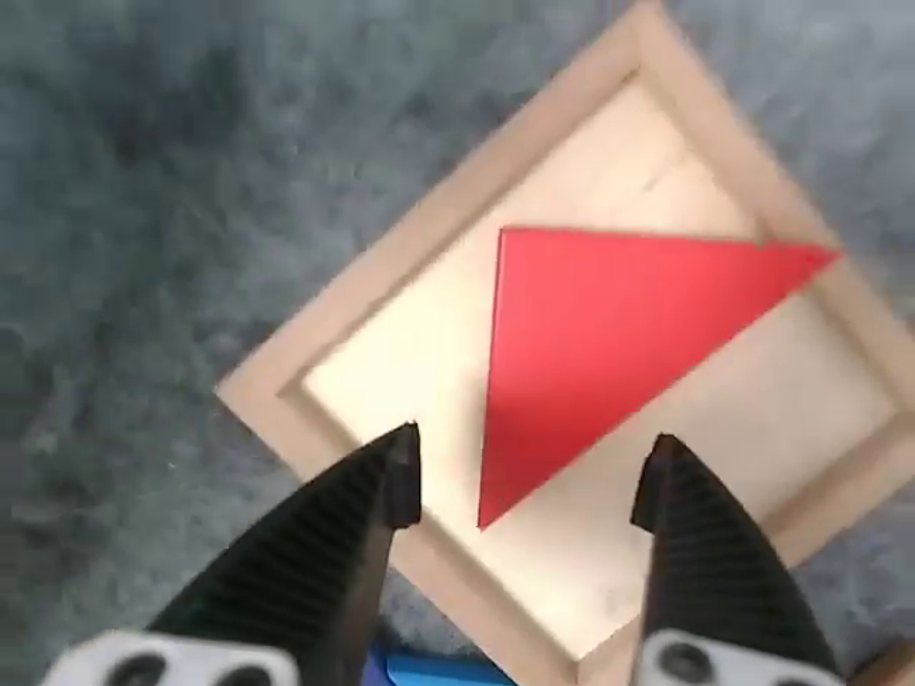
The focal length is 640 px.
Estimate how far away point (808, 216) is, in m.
0.14
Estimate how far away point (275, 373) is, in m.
0.14
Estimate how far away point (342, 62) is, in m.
0.14
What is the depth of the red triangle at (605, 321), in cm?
14.5
